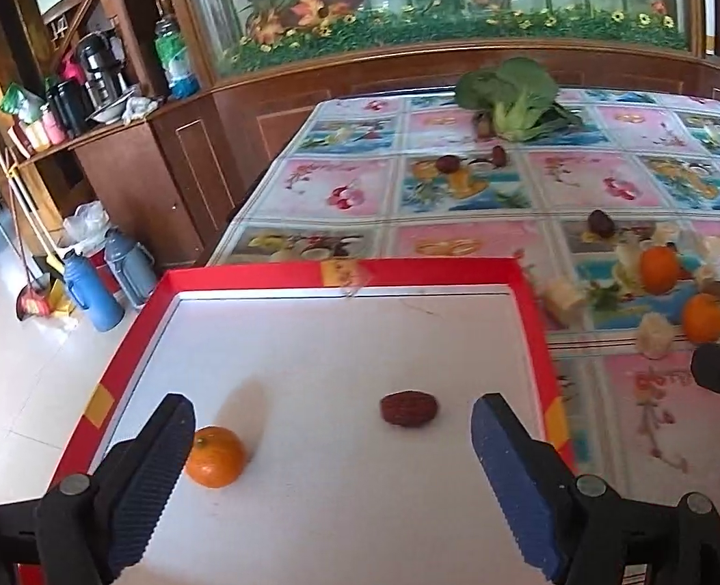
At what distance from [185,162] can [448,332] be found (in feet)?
4.673

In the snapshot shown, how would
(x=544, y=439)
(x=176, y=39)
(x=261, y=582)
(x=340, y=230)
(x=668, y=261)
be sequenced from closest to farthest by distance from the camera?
(x=261, y=582), (x=544, y=439), (x=668, y=261), (x=340, y=230), (x=176, y=39)

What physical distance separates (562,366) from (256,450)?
18.6 centimetres

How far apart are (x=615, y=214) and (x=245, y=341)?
1.110 feet

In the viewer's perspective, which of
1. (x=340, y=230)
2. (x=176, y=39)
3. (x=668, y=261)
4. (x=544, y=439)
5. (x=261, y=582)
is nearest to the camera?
(x=261, y=582)

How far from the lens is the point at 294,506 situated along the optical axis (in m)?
0.187

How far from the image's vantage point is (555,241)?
32.2cm

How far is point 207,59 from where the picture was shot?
1255mm

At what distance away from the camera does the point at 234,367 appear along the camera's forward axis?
26.1 centimetres

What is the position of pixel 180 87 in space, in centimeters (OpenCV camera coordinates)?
(-62.2, -72.9, 126.3)

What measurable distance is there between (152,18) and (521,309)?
166.2 centimetres

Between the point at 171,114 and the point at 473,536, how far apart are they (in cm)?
151.0

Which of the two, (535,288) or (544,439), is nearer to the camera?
(544,439)

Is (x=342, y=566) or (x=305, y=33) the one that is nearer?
(x=342, y=566)

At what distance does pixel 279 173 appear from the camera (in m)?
0.483

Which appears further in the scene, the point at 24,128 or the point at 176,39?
the point at 24,128

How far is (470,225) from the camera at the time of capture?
0.356 metres

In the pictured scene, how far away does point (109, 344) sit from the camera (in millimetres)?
1487

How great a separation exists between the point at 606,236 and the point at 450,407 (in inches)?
8.40

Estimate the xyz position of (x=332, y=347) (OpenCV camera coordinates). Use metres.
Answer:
(-0.017, 0.035, 0.266)

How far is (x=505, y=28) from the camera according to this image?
3.657ft

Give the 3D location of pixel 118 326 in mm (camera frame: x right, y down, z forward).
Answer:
(-1008, 144, 1555)

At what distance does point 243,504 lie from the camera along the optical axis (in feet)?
0.621
